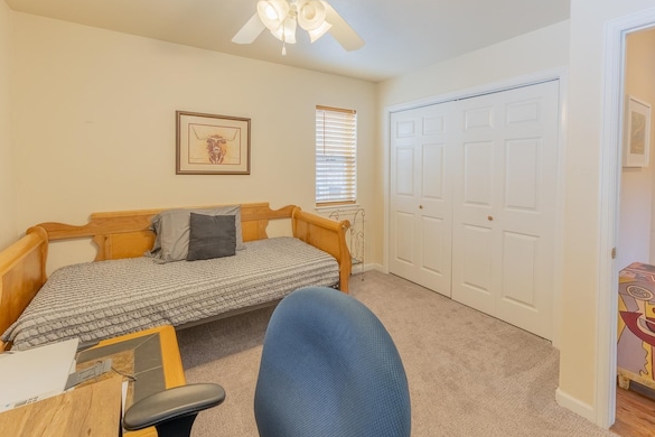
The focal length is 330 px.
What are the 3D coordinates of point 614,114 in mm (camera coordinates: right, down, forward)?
(1339, -484, 1506)

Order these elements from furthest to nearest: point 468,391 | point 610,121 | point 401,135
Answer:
1. point 401,135
2. point 468,391
3. point 610,121

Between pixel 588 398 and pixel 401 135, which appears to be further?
pixel 401 135

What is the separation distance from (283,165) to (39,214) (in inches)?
78.4

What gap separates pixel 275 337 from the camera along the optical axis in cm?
89

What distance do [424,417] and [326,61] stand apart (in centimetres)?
299

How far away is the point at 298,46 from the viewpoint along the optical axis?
2849mm

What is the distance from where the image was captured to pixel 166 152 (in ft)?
9.56

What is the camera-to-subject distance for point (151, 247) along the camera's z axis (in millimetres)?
2897

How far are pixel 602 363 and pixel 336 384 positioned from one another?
5.39 ft

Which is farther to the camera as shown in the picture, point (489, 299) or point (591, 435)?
point (489, 299)

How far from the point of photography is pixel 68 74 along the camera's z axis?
2.52 m

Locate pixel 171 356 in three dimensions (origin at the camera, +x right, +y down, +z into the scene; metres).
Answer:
(-0.68, 0.60, 1.48)

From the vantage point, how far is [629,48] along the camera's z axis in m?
2.02

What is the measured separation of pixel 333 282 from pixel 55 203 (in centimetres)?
217

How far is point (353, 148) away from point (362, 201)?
2.11 ft

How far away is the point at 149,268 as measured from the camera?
245cm

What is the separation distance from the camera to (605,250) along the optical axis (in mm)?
1559

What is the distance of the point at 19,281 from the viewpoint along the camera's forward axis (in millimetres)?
1947

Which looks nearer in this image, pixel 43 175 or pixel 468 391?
pixel 468 391

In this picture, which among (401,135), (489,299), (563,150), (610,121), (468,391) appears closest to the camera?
(610,121)

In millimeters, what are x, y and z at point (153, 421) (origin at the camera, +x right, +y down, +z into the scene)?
(-439, 516, 866)

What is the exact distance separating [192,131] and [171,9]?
38.3 inches
